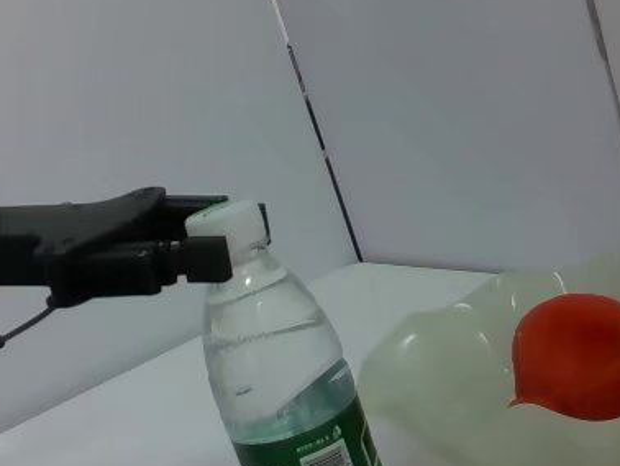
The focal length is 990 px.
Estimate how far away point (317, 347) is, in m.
0.424
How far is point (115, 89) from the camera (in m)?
0.909
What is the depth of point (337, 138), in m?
0.973
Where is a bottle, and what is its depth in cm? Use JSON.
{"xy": [279, 374], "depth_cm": 41.4}
